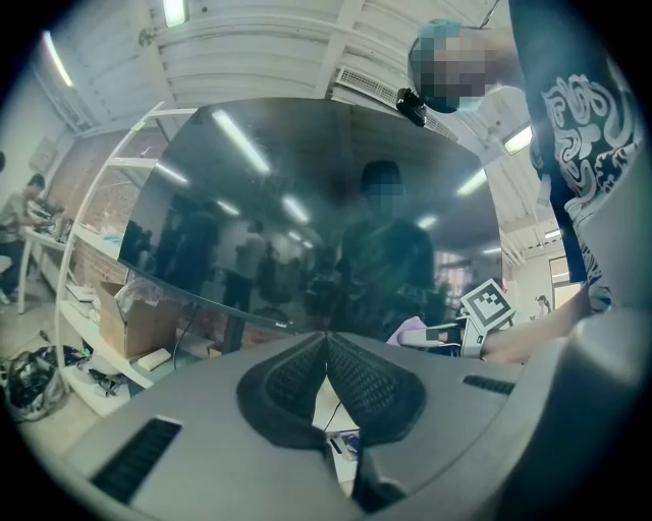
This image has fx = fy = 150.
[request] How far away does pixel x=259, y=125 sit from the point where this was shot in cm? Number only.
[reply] 38.9
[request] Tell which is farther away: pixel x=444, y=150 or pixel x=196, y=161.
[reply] pixel x=444, y=150
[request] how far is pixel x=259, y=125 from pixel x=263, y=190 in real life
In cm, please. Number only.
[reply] 25.7
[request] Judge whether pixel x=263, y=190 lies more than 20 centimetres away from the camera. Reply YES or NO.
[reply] YES
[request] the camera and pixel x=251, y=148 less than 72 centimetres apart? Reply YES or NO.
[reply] YES
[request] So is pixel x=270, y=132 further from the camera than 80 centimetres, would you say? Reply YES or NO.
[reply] NO
